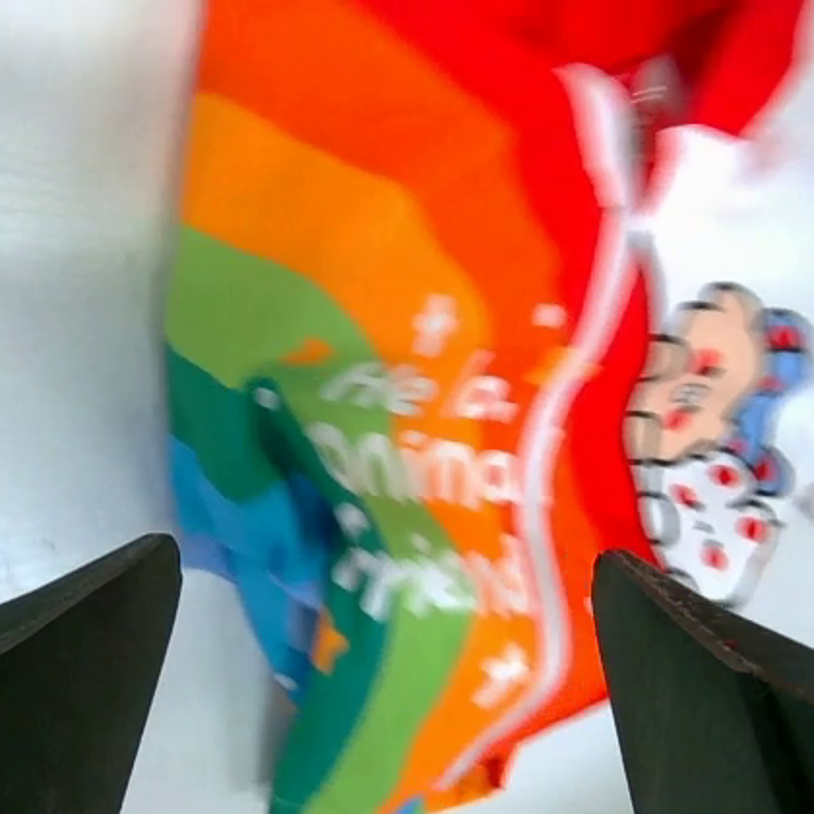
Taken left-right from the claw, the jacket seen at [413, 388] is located 0.005 m to the right.
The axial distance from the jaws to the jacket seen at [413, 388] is 0.106 m.
